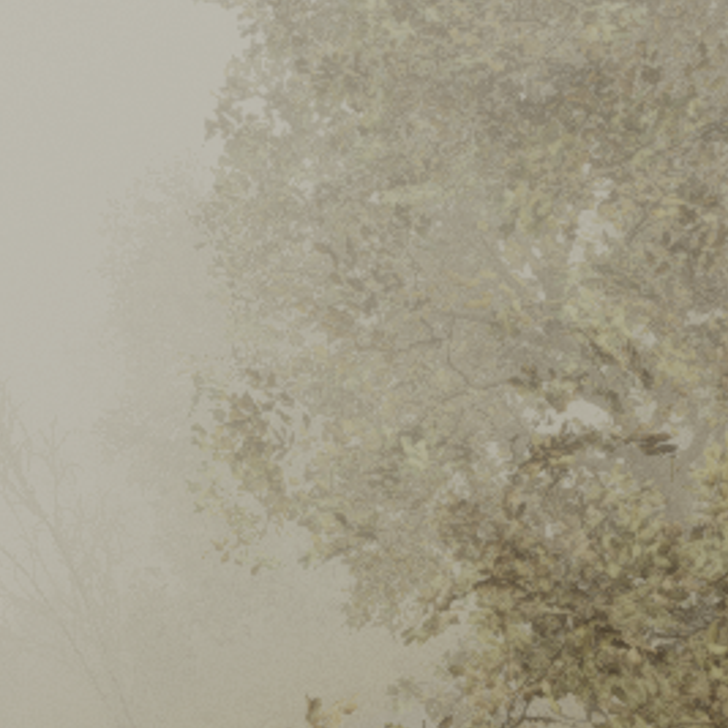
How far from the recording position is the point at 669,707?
6.14 meters

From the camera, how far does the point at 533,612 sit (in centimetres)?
685

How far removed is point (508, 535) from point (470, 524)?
1030 millimetres

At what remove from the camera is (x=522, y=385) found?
23.8 ft

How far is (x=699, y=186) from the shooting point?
8.13m

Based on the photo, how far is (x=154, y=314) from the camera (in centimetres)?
2504

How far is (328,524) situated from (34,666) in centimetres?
2536

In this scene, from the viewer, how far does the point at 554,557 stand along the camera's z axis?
6.60 meters

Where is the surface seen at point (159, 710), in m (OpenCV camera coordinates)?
(-5.22, 8.76, 20.98)

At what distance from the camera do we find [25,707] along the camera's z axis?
2497 cm

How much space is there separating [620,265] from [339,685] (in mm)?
13717

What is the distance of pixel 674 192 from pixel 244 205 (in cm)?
534

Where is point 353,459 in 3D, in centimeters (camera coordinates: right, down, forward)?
(-22, 113, 1030)

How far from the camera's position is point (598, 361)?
22.5ft
